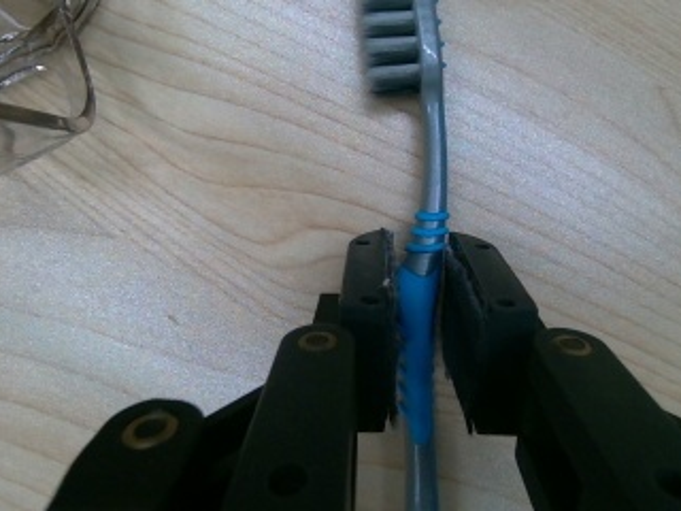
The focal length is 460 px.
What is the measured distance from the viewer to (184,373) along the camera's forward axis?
113 mm

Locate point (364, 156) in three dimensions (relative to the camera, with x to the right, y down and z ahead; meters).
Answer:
(0.006, -0.024, 0.110)

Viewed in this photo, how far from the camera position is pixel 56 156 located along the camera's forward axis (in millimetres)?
113

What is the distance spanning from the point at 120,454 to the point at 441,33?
106mm

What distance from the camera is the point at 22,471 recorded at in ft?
0.378

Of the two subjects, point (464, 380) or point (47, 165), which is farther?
point (47, 165)

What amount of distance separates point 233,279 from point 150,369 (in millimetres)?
29

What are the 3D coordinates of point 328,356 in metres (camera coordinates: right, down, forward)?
(-0.002, 0.015, 0.070)

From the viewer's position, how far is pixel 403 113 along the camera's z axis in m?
0.110

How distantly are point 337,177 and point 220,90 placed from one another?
34 millimetres

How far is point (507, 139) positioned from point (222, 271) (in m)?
0.076

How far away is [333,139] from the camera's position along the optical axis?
0.111 metres

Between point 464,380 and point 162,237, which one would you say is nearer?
point 464,380

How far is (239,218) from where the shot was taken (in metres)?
0.112

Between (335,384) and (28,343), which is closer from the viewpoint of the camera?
(335,384)

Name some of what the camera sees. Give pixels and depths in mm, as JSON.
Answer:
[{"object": "toothbrush", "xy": [435, 160], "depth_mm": 106}]

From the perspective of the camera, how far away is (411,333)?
0.092 m

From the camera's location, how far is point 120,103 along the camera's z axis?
112 mm
